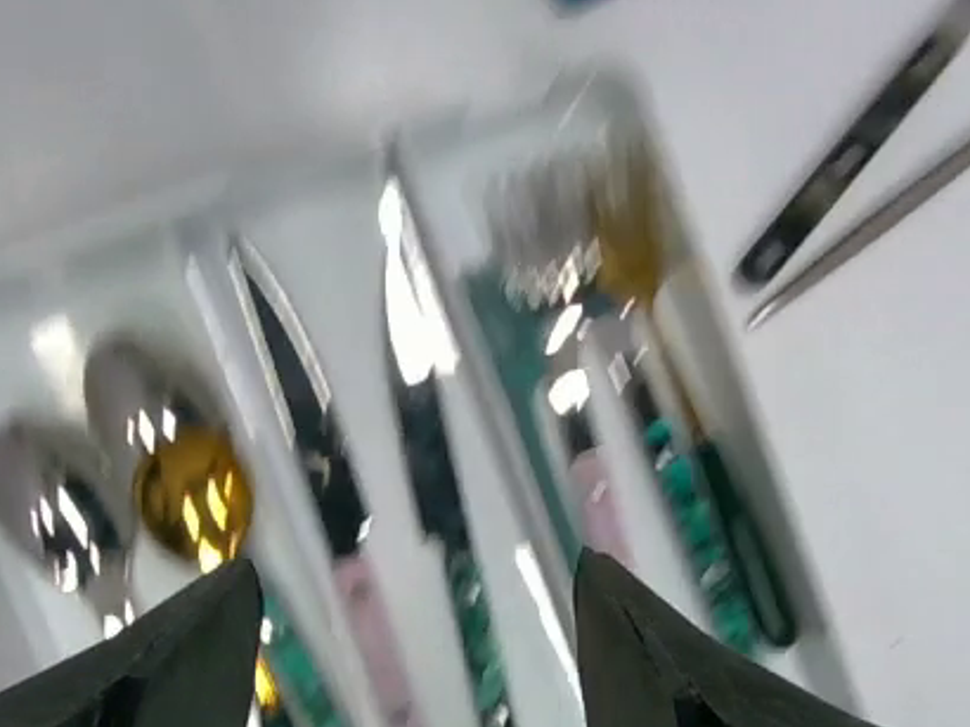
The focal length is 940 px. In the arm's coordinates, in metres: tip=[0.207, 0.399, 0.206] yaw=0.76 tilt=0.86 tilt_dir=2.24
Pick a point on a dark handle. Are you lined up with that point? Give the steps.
Dark handle: pixel (935, 53)
Where the gripper would land if it went straight down: (387, 497)
Error right in the picture ≈ 0.198 m
Error up in the picture ≈ 0.156 m
Picture right, in the arm's axes = (cos(yaw), sin(yaw)) = (cos(0.76), sin(0.76)) = (0.725, 0.689)
Picture up, in the arm's axes = (-sin(yaw), cos(yaw)) = (-0.689, 0.725)
Move = error right * picture right + error up * picture up = 0.198 * (0.725, 0.689) + 0.156 * (-0.689, 0.725) = (0.036, 0.250) m
Goal = tip + move = (0.207, 0.399) + (0.036, 0.250) = (0.243, 0.649) m
Distance to move = sqrt(0.036^2 + 0.250^2) = 0.253 m
Lined up (within 0.02 m)? 0.253 >= 0.02, so no
